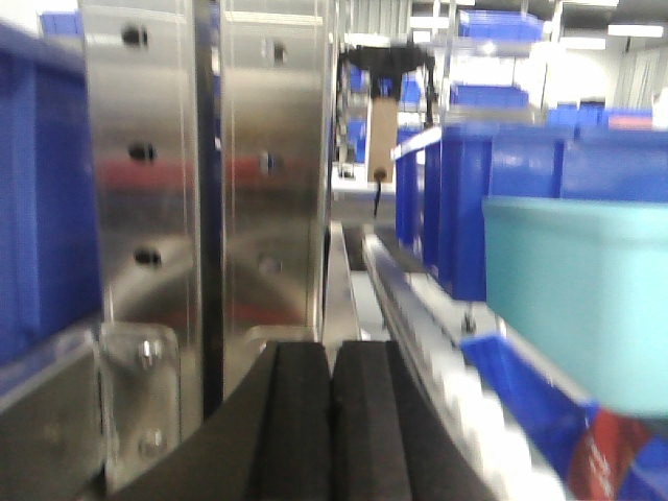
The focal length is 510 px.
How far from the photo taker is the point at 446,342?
41.8 cm

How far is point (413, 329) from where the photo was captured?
430 millimetres

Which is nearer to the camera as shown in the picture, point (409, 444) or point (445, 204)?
point (409, 444)

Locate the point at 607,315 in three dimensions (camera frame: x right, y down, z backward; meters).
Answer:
(0.154, 0.048, -0.279)

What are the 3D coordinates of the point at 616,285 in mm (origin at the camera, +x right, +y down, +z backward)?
(155, 31, -274)

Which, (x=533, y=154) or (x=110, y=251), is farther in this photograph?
(x=533, y=154)

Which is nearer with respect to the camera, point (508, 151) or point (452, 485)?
point (452, 485)

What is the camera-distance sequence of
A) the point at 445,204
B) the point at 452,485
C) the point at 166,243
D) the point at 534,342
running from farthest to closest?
the point at 445,204
the point at 534,342
the point at 166,243
the point at 452,485

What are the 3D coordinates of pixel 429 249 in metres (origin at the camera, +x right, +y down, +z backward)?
(0.122, 0.026, -0.586)

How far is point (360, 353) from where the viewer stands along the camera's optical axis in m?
0.106

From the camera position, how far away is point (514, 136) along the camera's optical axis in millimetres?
455

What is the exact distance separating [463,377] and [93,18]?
0.302 m

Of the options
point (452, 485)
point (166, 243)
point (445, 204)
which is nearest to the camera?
point (452, 485)

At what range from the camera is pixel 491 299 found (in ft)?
1.574

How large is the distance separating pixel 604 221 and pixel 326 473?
0.827 feet

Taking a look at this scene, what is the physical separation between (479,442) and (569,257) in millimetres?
122

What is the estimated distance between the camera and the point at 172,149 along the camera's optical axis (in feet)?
0.769

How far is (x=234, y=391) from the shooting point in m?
0.096

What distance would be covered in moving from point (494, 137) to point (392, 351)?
387 mm

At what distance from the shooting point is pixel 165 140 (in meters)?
0.234

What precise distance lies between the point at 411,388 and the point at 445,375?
0.282 metres

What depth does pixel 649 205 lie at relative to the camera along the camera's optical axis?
471 millimetres

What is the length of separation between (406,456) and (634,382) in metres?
0.253
